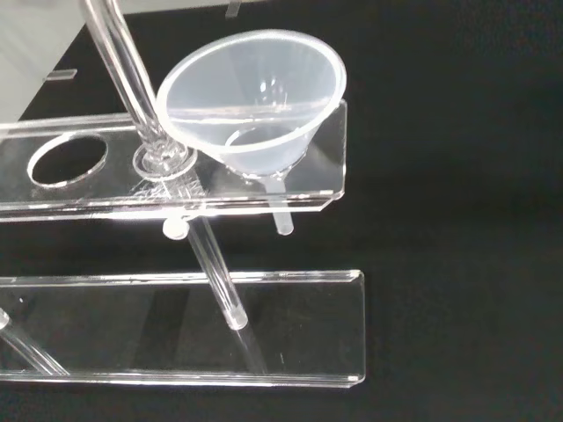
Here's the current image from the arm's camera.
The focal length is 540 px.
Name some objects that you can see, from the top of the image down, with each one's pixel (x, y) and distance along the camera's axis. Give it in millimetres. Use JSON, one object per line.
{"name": "clear glass tube", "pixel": [107, 26], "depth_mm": 237}
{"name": "translucent plastic funnel", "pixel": [254, 102], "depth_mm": 287}
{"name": "clear acrylic rack", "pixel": [217, 325], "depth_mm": 429}
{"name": "clear glass tube", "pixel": [18, 340], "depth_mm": 450}

